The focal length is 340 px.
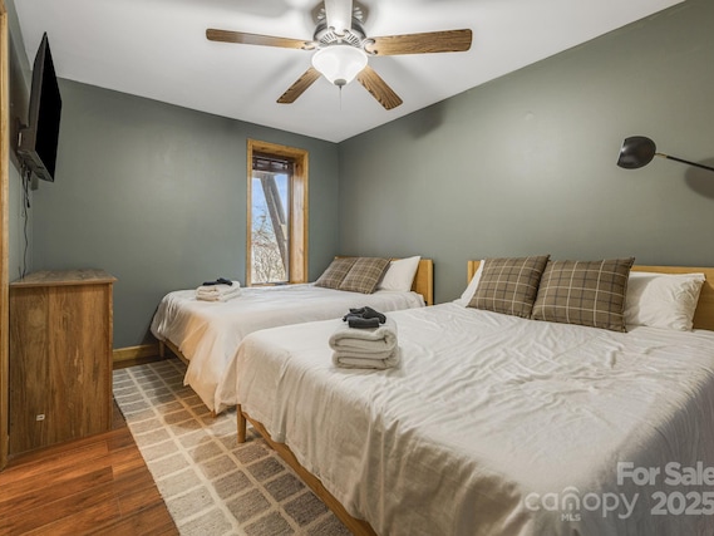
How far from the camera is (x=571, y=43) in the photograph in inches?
97.3

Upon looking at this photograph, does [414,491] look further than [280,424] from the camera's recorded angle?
No

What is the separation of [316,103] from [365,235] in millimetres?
1589

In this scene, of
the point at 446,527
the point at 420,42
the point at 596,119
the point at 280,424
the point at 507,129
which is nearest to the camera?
the point at 446,527

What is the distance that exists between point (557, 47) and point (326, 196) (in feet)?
9.31

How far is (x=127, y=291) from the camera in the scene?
10.4 ft

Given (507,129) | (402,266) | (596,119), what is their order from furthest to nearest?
(402,266), (507,129), (596,119)

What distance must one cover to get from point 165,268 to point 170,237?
31cm

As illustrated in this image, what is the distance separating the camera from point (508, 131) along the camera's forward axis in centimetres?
289

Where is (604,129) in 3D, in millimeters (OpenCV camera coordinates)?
(1665, -932, 2387)

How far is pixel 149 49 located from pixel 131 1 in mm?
494

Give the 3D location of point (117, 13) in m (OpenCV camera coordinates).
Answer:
(-1.50, -1.59, 2.09)

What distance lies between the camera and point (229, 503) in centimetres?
144

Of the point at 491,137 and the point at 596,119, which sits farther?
the point at 491,137

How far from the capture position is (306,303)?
2772mm

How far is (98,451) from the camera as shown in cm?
180

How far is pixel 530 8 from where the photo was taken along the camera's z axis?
210cm

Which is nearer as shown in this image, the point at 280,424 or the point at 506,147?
the point at 280,424

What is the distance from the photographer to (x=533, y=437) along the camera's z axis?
32.4 inches

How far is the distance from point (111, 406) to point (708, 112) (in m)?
3.87

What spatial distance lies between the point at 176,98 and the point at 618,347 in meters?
3.87

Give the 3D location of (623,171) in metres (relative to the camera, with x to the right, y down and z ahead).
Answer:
(1.73, -0.63, 2.31)

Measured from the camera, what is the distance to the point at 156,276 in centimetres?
333
